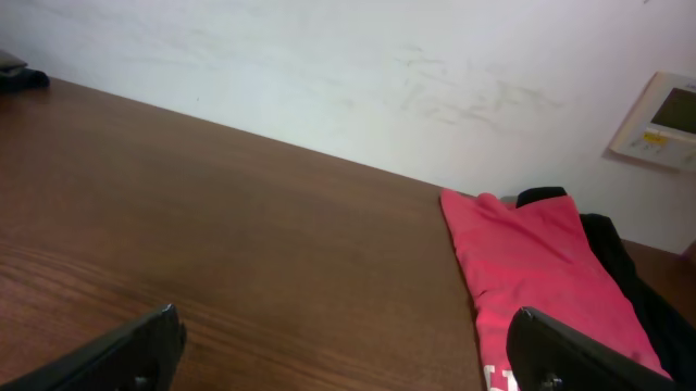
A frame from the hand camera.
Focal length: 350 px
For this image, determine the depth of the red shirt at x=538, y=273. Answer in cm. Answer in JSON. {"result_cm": 42.7}
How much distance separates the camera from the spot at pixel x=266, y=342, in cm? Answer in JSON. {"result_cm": 27.9}
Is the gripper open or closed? The gripper is open.
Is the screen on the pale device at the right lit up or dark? Dark
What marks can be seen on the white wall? The wall has faint greyish smudges and scuffs.
